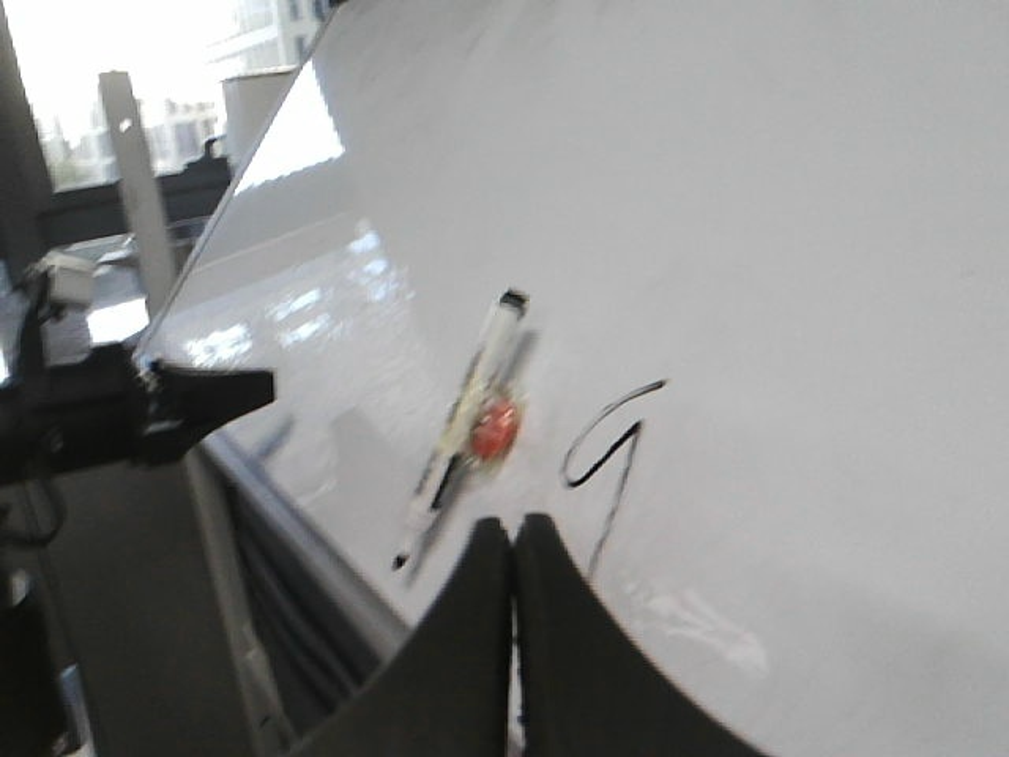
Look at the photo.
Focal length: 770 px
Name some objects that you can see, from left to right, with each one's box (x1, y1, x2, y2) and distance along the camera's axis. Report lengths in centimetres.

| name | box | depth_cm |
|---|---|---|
| white marker | [393, 289, 528, 569] | 36.7 |
| red ball | [470, 397, 520, 461] | 36.6 |

